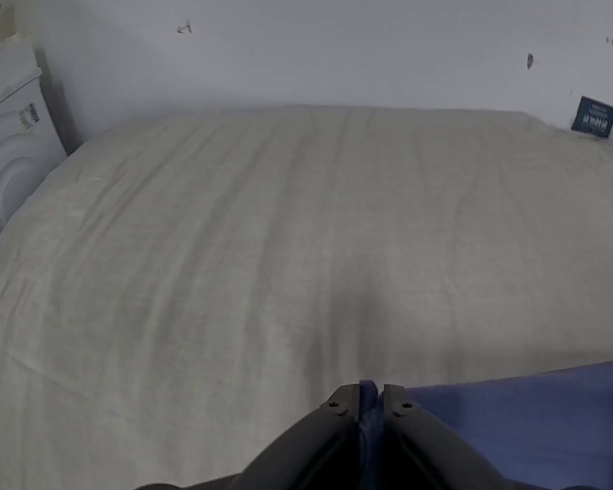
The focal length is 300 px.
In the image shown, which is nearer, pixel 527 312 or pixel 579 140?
pixel 527 312

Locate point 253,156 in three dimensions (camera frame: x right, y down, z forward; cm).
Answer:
(-10.3, -16.6, 54.7)

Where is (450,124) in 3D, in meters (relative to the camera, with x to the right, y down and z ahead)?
(0.324, -0.289, 0.600)

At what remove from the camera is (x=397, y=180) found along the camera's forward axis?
1.445ft

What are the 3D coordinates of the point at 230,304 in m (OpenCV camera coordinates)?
(-0.083, 0.063, 0.313)

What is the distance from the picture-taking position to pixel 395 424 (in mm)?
74

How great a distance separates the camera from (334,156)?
1.692 ft

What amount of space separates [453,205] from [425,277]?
14.6cm

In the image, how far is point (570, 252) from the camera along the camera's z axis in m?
0.295

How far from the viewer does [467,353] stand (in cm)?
23.8

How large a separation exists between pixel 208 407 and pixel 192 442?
37 millimetres

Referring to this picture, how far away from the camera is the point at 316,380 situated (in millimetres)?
246

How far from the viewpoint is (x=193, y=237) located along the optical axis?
0.397 m

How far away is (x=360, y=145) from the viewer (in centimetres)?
53.9

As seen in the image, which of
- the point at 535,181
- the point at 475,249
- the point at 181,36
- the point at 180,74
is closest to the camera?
the point at 475,249

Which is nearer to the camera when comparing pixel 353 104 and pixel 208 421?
pixel 208 421

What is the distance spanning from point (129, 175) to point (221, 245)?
0.373m

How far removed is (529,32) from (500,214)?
63.4 cm

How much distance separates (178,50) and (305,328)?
89.3 cm

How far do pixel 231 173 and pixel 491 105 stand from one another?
0.737m

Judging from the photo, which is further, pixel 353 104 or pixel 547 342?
pixel 353 104

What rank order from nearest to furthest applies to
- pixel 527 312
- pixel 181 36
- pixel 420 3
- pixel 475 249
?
pixel 527 312
pixel 475 249
pixel 420 3
pixel 181 36

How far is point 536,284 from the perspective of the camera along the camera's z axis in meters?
0.274
